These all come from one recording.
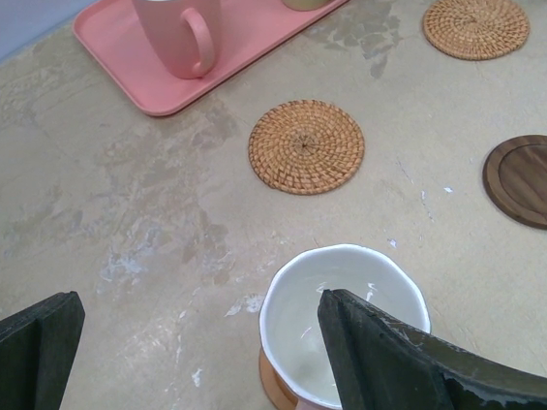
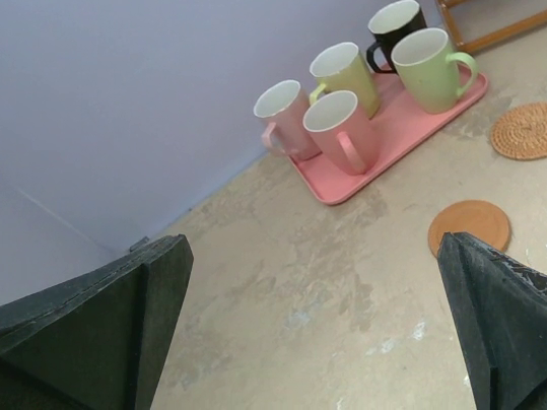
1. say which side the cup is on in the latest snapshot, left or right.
Right
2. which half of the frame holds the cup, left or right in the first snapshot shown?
Left
